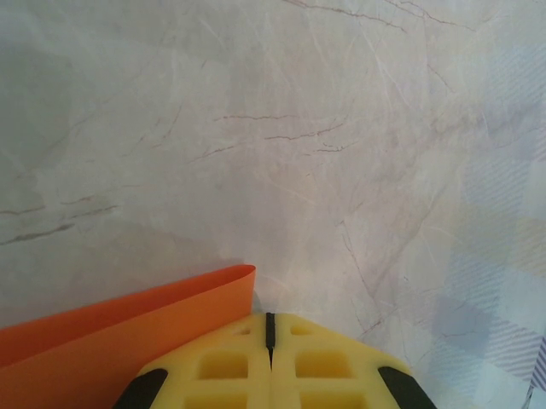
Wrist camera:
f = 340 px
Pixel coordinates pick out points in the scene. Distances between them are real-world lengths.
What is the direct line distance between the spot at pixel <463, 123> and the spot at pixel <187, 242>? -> The 3D distance between the spot at pixel <463, 123> and the spot at pixel <187, 242> comes to 140 mm.
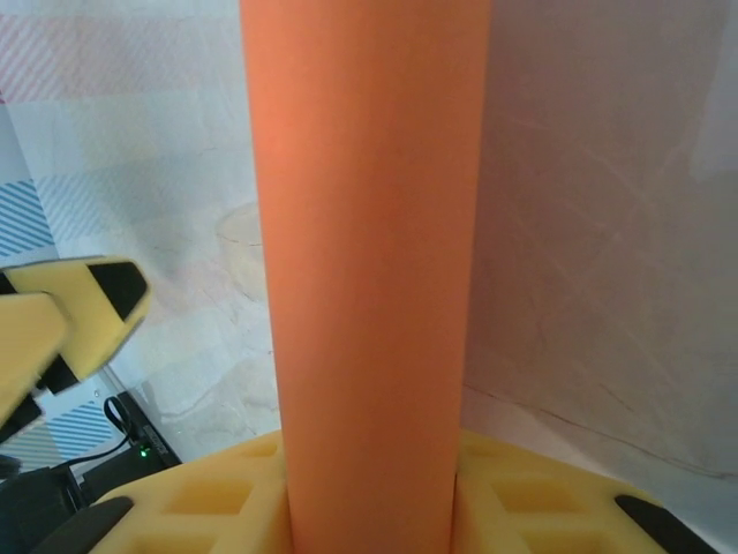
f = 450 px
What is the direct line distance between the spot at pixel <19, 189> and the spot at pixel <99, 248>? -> The 3D distance between the spot at pixel <19, 189> and the spot at pixel <99, 248> comes to 250 mm.
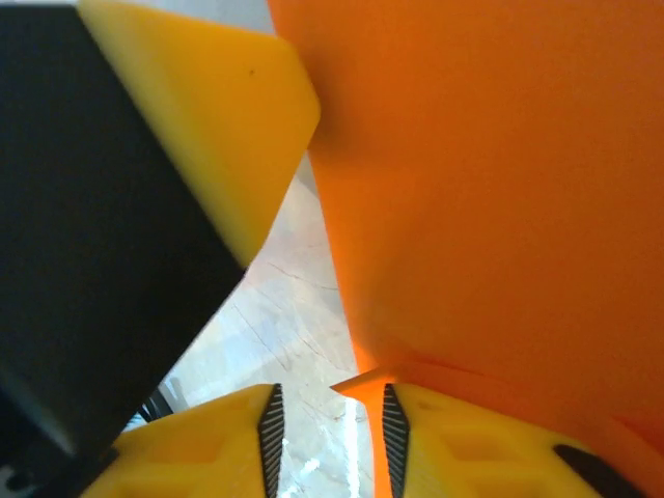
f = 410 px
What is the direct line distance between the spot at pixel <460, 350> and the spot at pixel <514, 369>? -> The 3D distance between the spot at pixel <460, 350> and the spot at pixel <514, 369> comes to 10 mm.
